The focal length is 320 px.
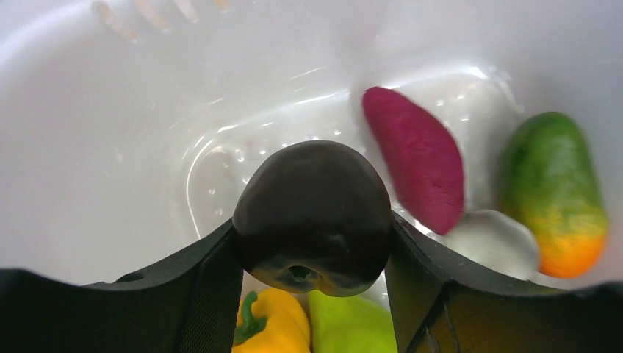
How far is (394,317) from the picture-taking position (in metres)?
0.119

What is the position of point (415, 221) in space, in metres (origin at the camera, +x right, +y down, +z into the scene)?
(0.077, 0.035, 0.249)

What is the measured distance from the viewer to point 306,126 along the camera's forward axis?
249 mm

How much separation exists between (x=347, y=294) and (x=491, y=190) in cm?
19.5

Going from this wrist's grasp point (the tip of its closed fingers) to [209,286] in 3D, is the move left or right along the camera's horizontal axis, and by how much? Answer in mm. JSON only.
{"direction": "left", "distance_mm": 30}

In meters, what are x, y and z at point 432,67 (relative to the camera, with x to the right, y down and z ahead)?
(0.090, -0.085, 0.246)

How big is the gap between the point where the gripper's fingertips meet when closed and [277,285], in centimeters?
3.9

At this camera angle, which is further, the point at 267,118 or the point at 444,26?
the point at 267,118

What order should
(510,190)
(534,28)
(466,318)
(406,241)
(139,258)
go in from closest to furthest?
(466,318)
(406,241)
(534,28)
(510,190)
(139,258)

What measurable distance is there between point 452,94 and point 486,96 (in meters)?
0.029

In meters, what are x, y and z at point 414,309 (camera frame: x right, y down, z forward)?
(0.030, 0.040, 0.095)

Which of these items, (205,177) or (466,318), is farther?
(205,177)

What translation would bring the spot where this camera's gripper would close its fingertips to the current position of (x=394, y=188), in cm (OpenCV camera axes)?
(5.7, -1.0, 8.5)

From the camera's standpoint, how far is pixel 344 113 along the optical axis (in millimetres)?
250

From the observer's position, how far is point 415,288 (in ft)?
0.312

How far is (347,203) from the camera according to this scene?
0.105m

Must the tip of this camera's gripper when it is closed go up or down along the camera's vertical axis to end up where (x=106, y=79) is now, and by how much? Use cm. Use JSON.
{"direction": "up", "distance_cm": 5.7}

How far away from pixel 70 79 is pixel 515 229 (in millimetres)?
256

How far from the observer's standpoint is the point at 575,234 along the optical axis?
0.664 feet

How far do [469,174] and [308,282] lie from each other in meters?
0.194

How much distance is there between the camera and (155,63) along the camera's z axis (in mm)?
130

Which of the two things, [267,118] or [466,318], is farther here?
[267,118]

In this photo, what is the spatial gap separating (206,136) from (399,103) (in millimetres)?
146

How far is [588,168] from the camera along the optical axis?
0.202 metres

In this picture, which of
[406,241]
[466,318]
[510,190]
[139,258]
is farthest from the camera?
[139,258]

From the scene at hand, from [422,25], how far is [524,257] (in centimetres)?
17.1

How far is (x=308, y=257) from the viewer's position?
10.2 cm
